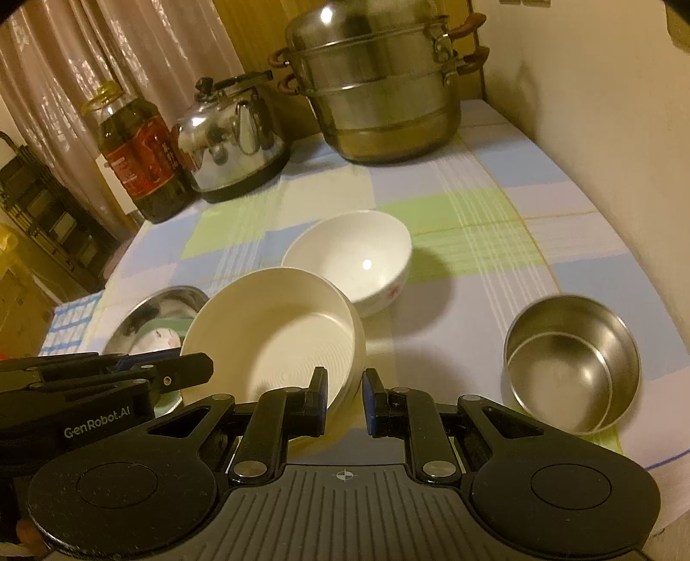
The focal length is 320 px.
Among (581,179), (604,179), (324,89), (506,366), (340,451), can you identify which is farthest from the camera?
(324,89)

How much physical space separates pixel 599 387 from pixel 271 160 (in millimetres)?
624

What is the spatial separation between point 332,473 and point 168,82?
184.2 cm

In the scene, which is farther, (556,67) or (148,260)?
(148,260)

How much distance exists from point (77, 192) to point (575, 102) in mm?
2631

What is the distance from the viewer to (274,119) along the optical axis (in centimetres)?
57.3

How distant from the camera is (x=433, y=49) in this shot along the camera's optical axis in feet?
1.14

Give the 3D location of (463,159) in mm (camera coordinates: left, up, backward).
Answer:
(-191, 219, -455)

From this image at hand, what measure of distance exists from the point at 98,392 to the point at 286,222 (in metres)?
0.42

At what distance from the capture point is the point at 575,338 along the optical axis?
0.23m

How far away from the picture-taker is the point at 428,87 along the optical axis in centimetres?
39.1

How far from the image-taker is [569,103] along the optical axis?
30.1 cm

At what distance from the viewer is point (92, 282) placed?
1771 mm

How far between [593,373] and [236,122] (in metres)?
0.63

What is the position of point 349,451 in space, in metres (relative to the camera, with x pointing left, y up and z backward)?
(-0.005, -0.120, -0.233)

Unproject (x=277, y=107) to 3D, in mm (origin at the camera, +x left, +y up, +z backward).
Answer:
(144, 419, -613)

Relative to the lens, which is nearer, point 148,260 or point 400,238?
point 400,238

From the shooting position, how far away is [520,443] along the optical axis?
6.0cm

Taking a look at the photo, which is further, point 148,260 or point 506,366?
point 148,260

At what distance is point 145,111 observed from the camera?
496mm

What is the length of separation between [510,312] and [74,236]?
260.5 cm

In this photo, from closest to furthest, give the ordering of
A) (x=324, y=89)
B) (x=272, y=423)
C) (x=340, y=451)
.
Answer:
1. (x=272, y=423)
2. (x=340, y=451)
3. (x=324, y=89)

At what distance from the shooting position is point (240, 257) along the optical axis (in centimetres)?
46.4
